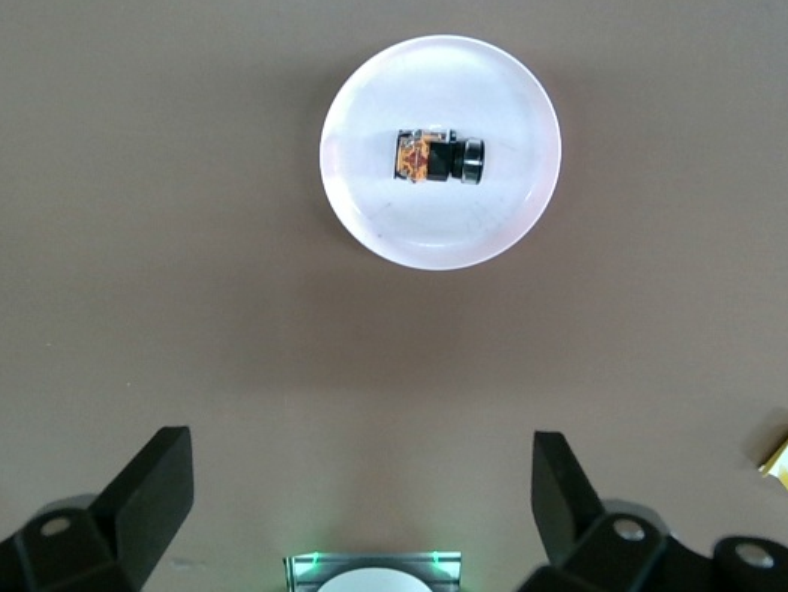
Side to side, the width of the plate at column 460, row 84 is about 185 millimeters.
